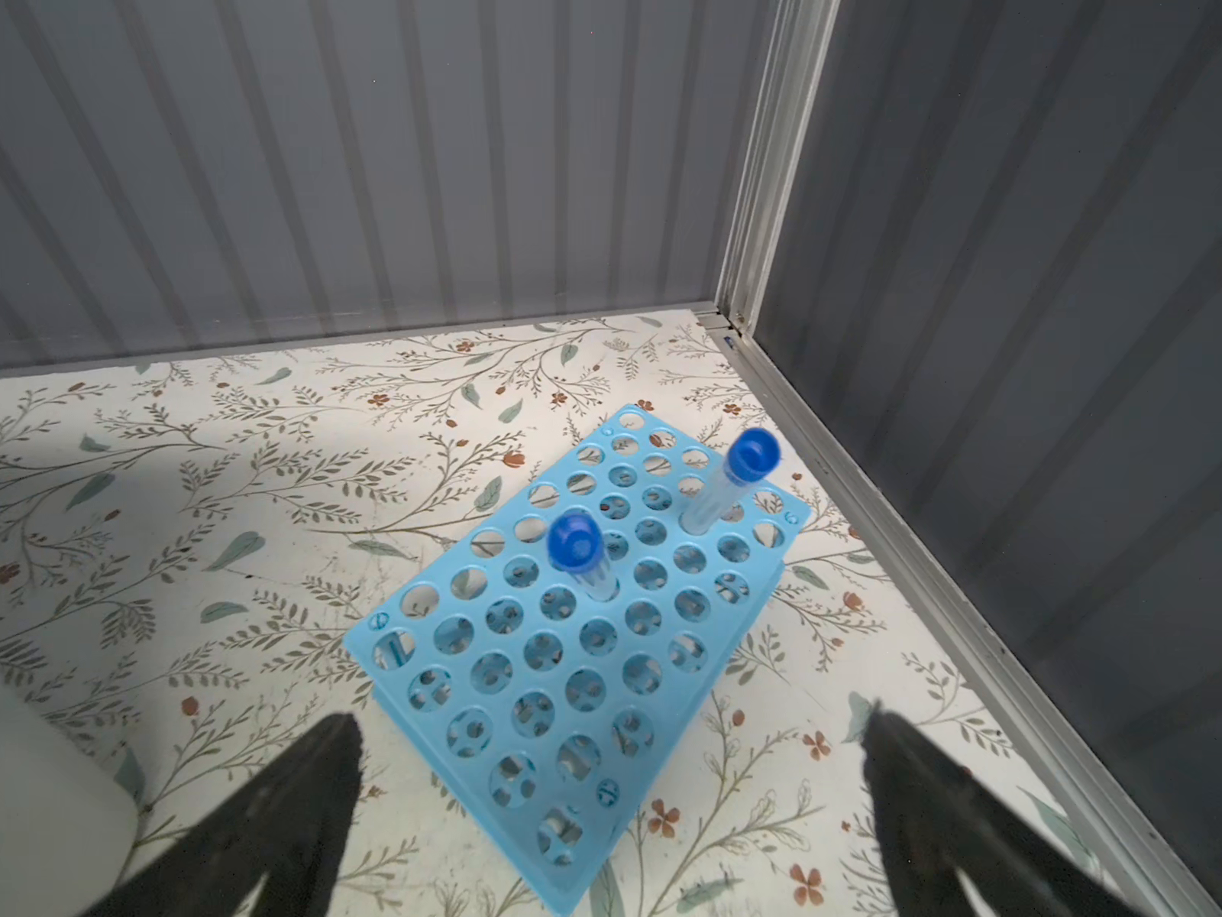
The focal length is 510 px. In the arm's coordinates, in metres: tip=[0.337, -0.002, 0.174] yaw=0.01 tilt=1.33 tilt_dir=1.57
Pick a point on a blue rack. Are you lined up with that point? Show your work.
Blue rack: at (541, 689)
Where the gripper would land, going straight down: (584, 888)
Gap right in the image: about -0.020 m
Gap up in the image: about 0.059 m
Image right, in the arm's axes = (cos(yaw), sin(yaw)) = (cos(0.01), sin(0.01)) = (1.000, 0.010)
Image up, in the arm's axes = (-sin(yaw), cos(yaw)) = (-0.010, 1.000)
Move = gap right * image right + gap up * image up = -0.020 * (1.000, 0.010) + 0.059 * (-0.010, 1.000) = (-0.021, 0.059) m
Goal = tip + move = (0.337, -0.002) + (-0.021, 0.059) = (0.316, 0.057) m
Distance to move = sqrt((-0.021)^2 + 0.059^2) = 0.063 m
Lined up (within 0.02 m)? 0.063 >= 0.02, so no
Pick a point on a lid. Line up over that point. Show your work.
Lid: at (754, 453)
Where the gripper would land, going straight down: (584, 888)
Gap right in the image: about 0.050 m
Gap up in the image: about 0.092 m
Image right, in the arm's axes = (cos(yaw), sin(yaw)) = (cos(0.01), sin(0.01)) = (1.000, 0.010)
Image up, in the arm's axes = (-sin(yaw), cos(yaw)) = (-0.010, 1.000)
Move = gap right * image right + gap up * image up = 0.050 * (1.000, 0.010) + 0.092 * (-0.010, 1.000) = (0.049, 0.092) m
Goal = tip + move = (0.337, -0.002) + (0.049, 0.092) = (0.386, 0.090) m
Distance to move = sqrt(0.049^2 + 0.092^2) = 0.104 m
Lined up before moving (within 0.02 m)? 0.104 >= 0.02, so no
